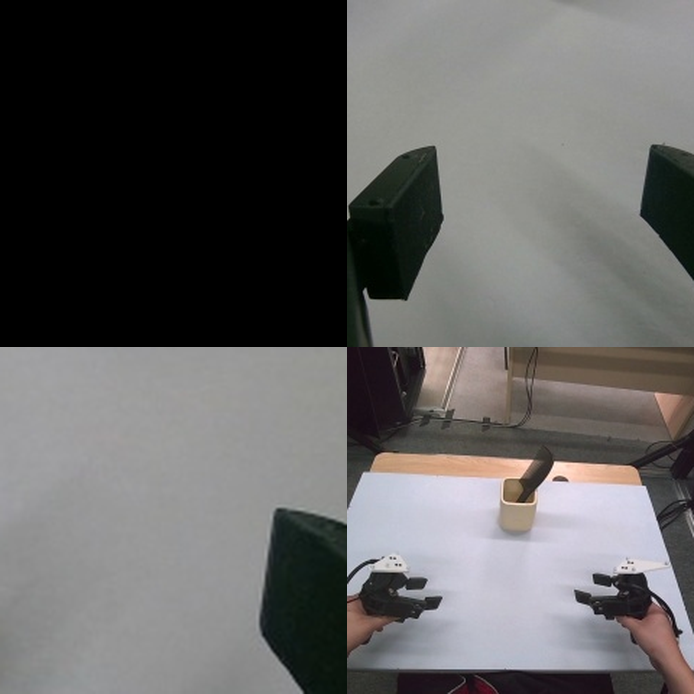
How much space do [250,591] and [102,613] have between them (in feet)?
0.154

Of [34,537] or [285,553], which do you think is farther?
[34,537]

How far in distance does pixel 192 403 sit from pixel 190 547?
5.5 centimetres

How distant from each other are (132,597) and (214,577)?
0.089ft

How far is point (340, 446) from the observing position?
227 mm

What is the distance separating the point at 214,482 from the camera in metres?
0.195

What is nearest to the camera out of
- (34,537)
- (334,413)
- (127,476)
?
(34,537)

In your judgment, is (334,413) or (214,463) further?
(334,413)

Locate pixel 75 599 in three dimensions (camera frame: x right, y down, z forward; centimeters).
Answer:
(-2.6, 2.1, 15.5)

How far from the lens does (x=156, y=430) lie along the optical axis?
19.4 centimetres

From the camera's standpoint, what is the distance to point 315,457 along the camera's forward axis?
219mm

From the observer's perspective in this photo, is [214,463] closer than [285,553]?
No

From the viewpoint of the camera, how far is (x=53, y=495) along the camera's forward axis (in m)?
0.167

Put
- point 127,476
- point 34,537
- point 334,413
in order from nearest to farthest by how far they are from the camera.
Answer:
point 34,537 < point 127,476 < point 334,413

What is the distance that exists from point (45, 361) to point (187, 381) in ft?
0.165

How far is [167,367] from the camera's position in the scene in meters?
0.210

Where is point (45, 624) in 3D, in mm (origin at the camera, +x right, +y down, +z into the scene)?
(-33, 27, 148)

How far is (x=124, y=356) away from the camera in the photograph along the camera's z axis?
8.02 inches

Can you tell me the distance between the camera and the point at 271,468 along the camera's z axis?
0.208 meters

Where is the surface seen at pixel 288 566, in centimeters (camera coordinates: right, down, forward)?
(1.8, 0.8, 10.4)

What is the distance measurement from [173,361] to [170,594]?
87 mm

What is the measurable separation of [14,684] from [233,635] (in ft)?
0.210

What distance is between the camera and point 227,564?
182mm
